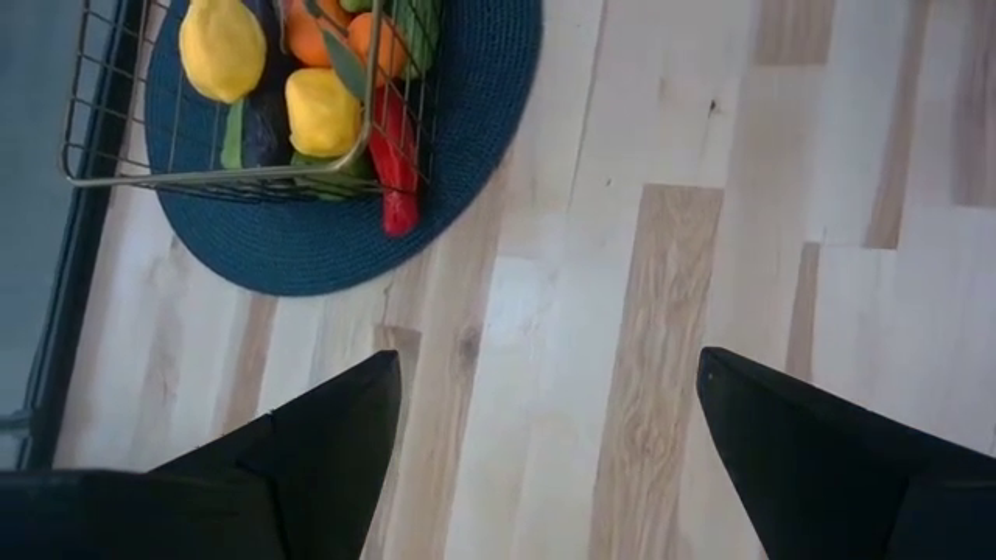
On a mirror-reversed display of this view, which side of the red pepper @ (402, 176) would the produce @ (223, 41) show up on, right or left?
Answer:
right
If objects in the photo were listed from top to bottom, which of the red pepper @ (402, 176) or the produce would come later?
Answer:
the red pepper
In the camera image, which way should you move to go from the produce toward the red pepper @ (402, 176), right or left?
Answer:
right
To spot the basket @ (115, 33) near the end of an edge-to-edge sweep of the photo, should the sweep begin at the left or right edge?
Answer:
right
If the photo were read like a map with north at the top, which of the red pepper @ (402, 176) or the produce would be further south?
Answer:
the red pepper
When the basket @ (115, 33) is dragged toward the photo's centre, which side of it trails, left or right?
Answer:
left
